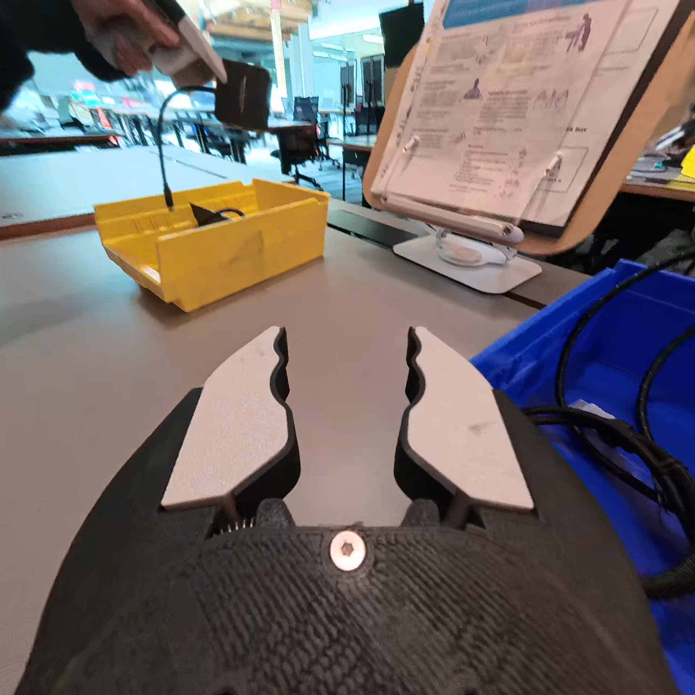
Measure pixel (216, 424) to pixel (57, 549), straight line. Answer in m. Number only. 0.21
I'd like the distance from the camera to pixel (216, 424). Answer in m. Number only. 0.08
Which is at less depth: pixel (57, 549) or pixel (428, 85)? pixel (57, 549)
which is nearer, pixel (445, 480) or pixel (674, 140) pixel (445, 480)
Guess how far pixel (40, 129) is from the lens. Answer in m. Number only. 2.15
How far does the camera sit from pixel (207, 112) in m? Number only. 3.62
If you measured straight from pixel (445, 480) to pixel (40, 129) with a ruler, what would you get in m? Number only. 3.50
